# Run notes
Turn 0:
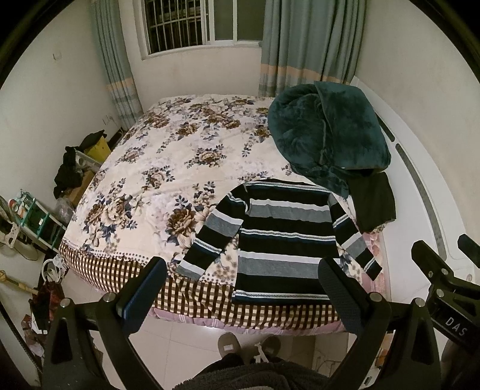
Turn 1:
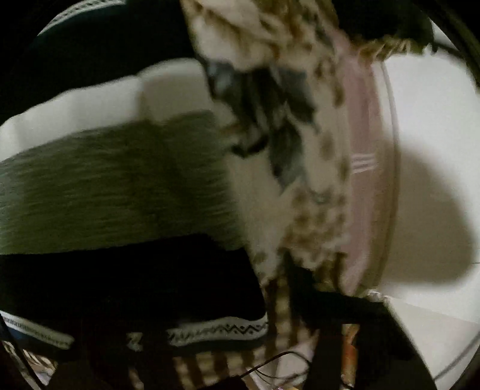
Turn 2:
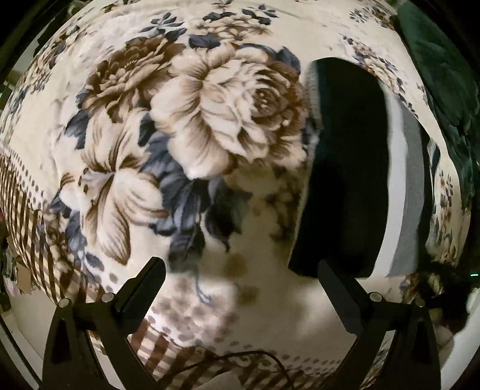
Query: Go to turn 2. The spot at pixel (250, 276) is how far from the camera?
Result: 173 millimeters.
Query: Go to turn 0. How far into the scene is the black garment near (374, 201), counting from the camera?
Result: 770 millimeters.
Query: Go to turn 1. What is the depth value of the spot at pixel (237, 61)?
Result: 99 millimeters.
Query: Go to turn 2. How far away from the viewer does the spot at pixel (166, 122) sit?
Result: 163 millimeters.
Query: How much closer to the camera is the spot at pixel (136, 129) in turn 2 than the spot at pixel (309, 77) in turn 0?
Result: 1244 millimeters.
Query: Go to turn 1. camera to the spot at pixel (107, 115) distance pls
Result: 79 millimeters.
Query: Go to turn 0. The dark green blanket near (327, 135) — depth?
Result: 949 millimeters.
